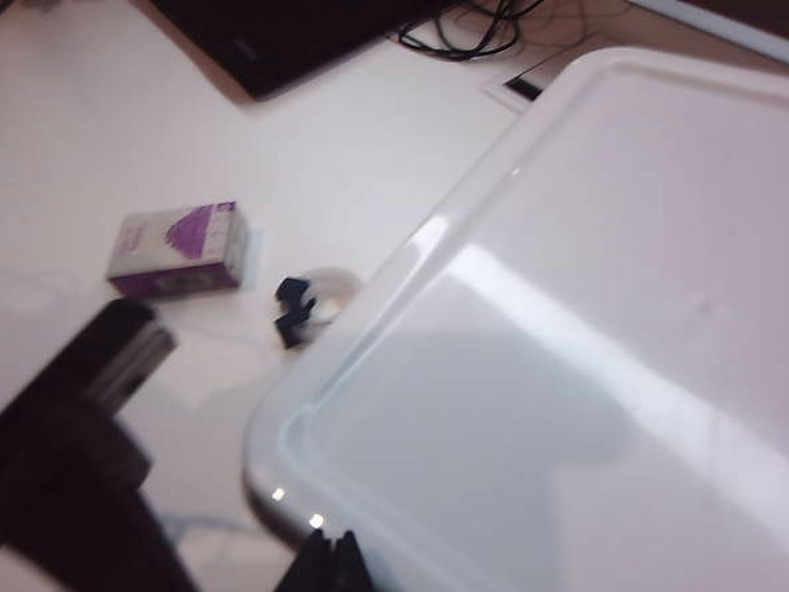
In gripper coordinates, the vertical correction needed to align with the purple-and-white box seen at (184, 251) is 7.4 centimeters down.
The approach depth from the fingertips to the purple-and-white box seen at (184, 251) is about 26.7 centimeters.
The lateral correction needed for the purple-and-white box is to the left.
